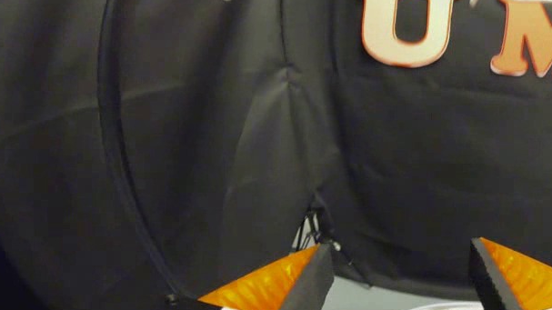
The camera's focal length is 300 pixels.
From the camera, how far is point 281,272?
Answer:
Estimated at 12.9cm.
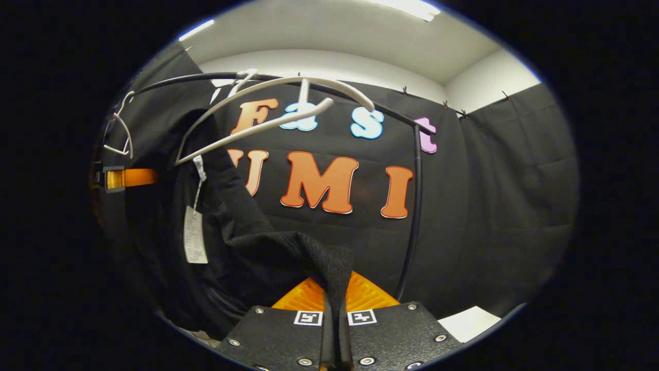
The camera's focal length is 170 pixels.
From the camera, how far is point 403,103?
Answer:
Estimated at 85.3cm.
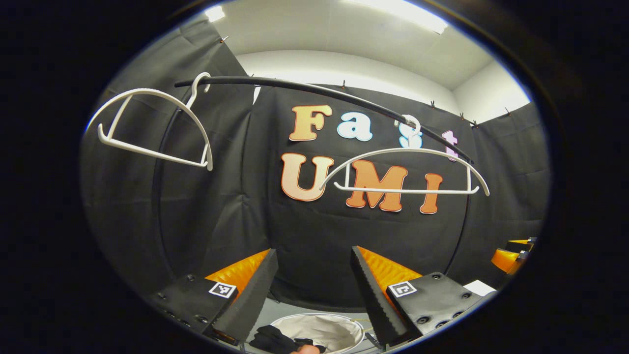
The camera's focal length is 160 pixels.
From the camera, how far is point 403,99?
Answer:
Estimated at 96.1cm.
